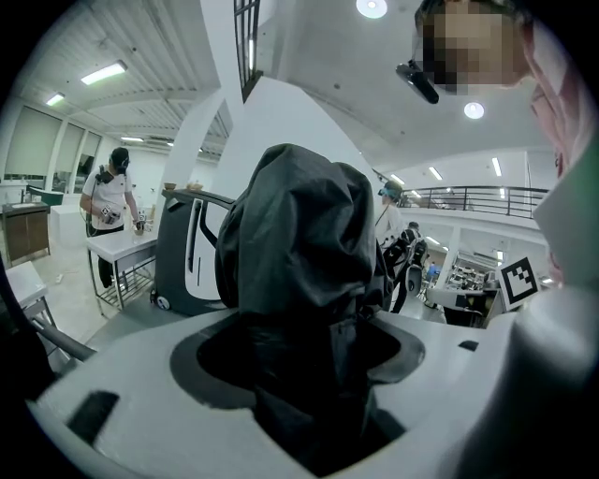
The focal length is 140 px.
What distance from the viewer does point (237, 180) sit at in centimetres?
212.3

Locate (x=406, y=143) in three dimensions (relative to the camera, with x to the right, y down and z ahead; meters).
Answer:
(4.569, -4.054, 4.473)

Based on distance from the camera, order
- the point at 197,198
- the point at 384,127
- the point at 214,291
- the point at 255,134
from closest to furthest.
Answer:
1. the point at 197,198
2. the point at 214,291
3. the point at 255,134
4. the point at 384,127

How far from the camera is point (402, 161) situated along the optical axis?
5586 mm

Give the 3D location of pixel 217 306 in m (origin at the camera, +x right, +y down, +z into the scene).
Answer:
(-0.682, 0.569, 1.018)

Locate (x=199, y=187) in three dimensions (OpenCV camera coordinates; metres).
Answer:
(-0.869, -0.446, 1.047)

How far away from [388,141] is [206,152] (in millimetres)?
7190

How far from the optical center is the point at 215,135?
2.771 meters

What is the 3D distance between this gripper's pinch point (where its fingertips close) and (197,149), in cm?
192.6

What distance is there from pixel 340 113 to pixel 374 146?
2.339 meters

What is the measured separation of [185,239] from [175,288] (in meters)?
0.426

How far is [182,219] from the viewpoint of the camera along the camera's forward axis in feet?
2.793

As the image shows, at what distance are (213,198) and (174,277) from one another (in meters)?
0.700

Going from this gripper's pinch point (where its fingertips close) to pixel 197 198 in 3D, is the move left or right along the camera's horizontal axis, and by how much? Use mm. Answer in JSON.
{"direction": "left", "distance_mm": 731}

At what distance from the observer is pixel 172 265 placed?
0.869m

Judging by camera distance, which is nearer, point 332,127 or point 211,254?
point 211,254

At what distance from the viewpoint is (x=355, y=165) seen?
2500mm

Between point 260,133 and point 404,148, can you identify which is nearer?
point 260,133

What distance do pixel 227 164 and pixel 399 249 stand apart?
2.616 m

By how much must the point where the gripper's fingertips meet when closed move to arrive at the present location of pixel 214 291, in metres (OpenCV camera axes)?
(-0.685, 0.372, 0.886)

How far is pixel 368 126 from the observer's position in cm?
468.9

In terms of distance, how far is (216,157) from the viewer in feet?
11.912

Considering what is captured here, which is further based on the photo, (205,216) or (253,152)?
(253,152)

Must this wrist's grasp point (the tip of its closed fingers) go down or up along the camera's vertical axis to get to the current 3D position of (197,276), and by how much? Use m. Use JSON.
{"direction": "down", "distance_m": 0.238}

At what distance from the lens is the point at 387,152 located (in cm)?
559.9

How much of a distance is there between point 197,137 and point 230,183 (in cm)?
98.1

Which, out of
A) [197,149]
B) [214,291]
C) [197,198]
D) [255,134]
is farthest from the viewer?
[255,134]
